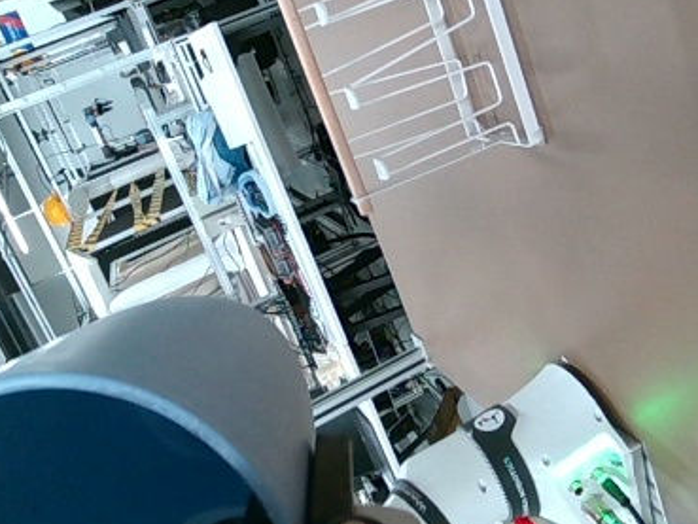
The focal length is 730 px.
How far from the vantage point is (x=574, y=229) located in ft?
2.42

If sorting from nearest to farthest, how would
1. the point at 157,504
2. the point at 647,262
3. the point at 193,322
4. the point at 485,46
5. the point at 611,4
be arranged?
the point at 193,322 < the point at 157,504 < the point at 611,4 < the point at 647,262 < the point at 485,46

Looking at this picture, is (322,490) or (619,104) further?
(619,104)

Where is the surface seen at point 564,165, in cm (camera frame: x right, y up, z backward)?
(20.7, 9.3, -69.6)

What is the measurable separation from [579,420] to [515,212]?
250 mm

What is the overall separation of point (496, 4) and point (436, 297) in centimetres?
73.7

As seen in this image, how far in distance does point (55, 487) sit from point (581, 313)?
70.2cm

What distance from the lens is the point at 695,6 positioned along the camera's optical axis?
452 mm

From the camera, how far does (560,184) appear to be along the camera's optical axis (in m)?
0.72

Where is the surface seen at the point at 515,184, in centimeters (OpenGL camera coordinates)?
(18.6, 8.7, -81.4)

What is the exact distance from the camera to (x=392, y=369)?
1.70m

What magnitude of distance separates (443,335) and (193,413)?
1303mm

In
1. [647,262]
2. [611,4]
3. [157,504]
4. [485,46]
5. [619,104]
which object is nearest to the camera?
[157,504]

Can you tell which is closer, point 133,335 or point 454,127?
point 133,335

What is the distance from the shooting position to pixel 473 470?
0.87 meters

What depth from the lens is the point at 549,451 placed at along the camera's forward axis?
2.792ft

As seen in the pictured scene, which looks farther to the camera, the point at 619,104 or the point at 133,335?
the point at 619,104

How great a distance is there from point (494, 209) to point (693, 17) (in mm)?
456

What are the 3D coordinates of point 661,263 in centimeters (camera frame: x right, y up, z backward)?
(26.6, -0.1, -62.1)

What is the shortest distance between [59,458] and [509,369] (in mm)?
1001

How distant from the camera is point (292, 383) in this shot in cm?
17.2

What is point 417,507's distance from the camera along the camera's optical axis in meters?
0.86

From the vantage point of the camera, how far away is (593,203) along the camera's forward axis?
682mm
